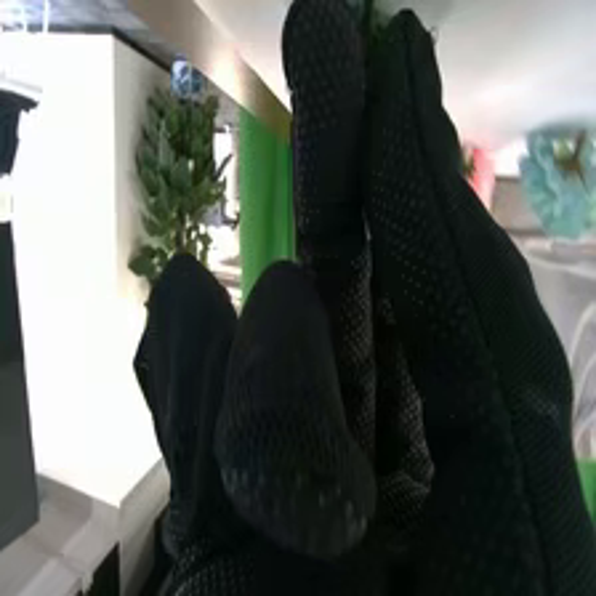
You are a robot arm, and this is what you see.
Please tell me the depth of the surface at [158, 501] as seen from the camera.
approx. 2.16m
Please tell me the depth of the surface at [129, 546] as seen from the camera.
approx. 1.97m
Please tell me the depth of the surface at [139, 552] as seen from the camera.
approx. 2.04m
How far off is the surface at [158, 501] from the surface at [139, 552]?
approx. 0.21m
